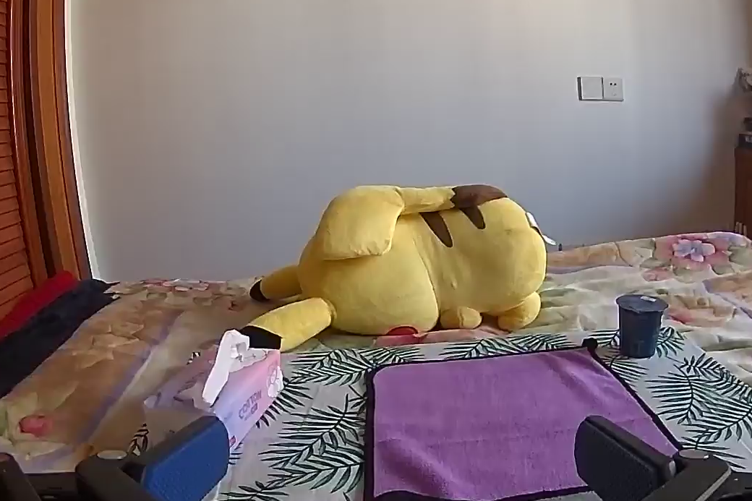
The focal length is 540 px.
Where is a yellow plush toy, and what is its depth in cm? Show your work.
Pixel: (390, 257)
Opposite edges: (387, 186), (399, 327)
Span in pixels = sqrt((399 - 387)**2 + (327 - 186)**2) = 142 px
True span ~ 21.3 cm
Distance from the camera = focal length * true span / span in pixels = 540 * 21.3 / 142 = 81.0 cm
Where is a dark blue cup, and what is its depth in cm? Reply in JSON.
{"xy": [639, 312], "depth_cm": 61.2}
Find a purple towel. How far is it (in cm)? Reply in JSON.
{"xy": [458, 433], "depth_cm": 49.4}
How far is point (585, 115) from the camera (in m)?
1.72
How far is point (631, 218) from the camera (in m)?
1.83
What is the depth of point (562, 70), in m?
1.67
